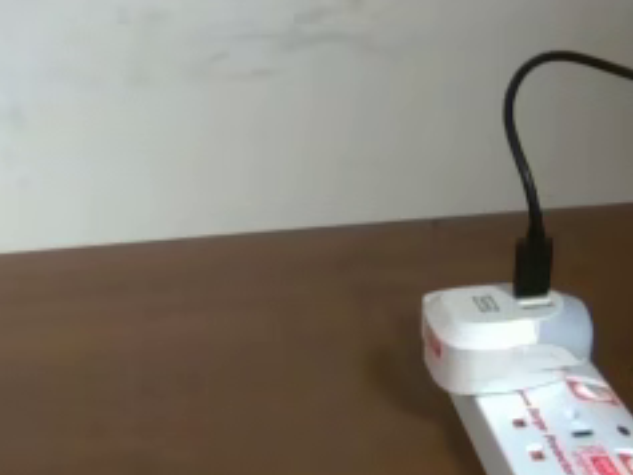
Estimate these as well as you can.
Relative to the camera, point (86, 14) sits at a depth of 0.56 meters.
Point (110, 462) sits 0.39 meters from the camera.
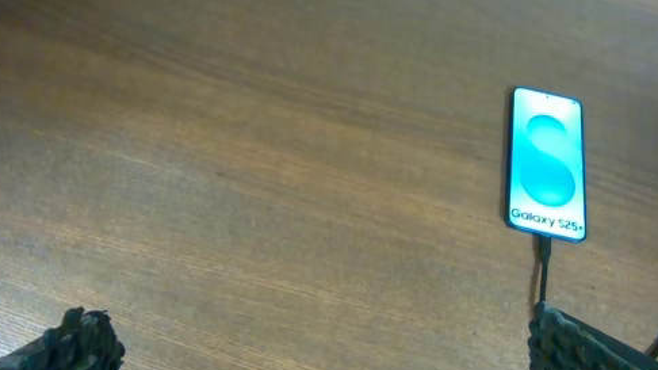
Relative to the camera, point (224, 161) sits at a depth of 0.40 meters.
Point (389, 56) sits 0.47 meters from the camera.
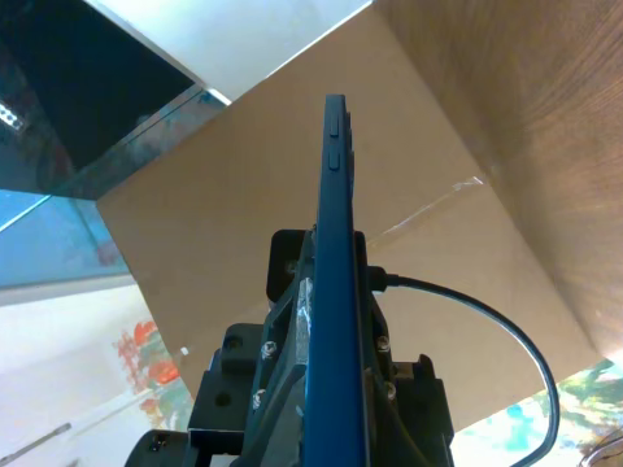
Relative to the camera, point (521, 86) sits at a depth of 0.43 meters.
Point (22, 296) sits 1.71 meters from the camera.
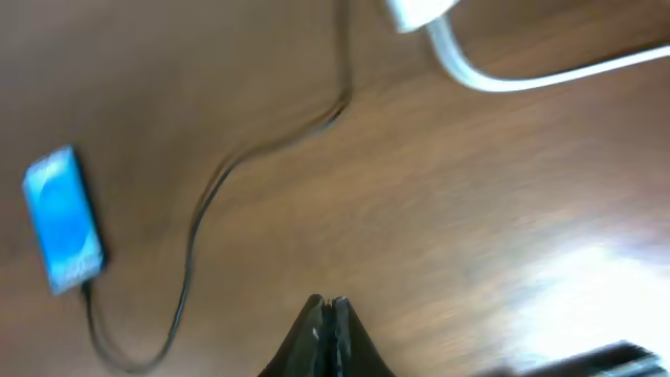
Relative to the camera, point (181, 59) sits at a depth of 0.42 meters.
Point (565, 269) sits 0.32 meters from the camera.
